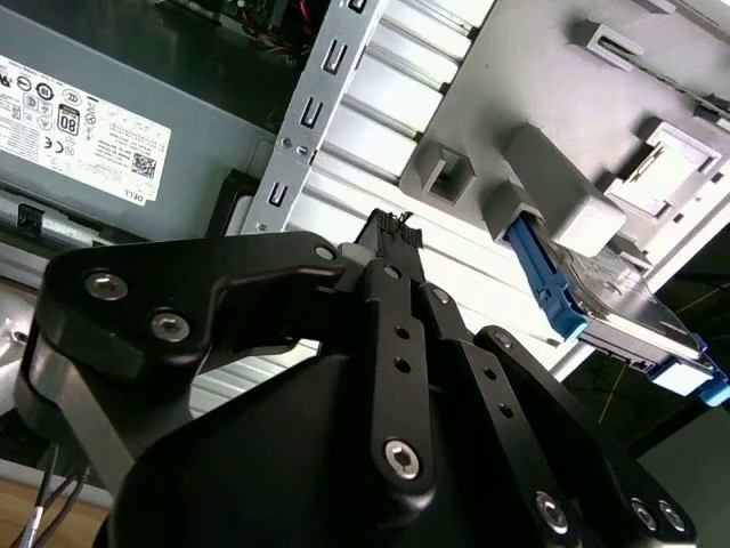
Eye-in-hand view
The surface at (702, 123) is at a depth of thirty-two centimetres.
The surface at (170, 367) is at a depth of seven centimetres.
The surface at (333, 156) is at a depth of thirty-six centimetres.
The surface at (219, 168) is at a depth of twenty centimetres.
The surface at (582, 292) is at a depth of twenty-six centimetres.
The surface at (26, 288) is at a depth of forty-four centimetres.
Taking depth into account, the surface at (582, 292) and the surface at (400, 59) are twenty centimetres apart.
